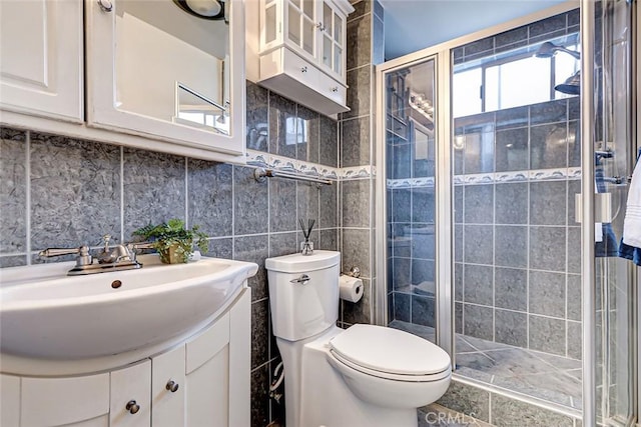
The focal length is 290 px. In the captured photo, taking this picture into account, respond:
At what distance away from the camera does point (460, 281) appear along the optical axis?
208 centimetres

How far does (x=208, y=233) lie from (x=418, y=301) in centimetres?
131

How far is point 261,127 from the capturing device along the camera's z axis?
134 centimetres

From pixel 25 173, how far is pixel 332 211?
1.35 m

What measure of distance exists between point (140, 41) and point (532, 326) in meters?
2.55

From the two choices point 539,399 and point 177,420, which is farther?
point 539,399

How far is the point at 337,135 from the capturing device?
1.85 metres

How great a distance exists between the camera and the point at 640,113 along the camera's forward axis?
116 cm

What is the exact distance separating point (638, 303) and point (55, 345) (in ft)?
6.05

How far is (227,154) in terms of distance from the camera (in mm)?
1061

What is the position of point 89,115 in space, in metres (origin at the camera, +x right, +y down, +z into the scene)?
(-0.56, -0.24, 0.71)

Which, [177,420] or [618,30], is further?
[618,30]

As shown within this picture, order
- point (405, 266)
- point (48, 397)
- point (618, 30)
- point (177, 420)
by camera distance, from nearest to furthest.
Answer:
point (48, 397) → point (177, 420) → point (618, 30) → point (405, 266)

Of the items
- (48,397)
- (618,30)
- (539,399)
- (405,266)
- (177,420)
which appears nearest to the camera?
(48,397)

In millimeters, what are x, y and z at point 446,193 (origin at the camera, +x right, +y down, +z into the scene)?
(705, -112, 1624)

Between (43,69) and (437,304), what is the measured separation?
1.84m

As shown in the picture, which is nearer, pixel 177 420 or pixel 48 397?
pixel 48 397

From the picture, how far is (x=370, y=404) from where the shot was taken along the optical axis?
1137 mm

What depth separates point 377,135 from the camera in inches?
70.2

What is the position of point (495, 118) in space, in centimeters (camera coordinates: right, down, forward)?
(119, -65, 198)

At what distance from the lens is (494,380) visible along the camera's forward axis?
4.96ft

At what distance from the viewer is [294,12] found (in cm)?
131

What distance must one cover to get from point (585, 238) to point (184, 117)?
1.40 m
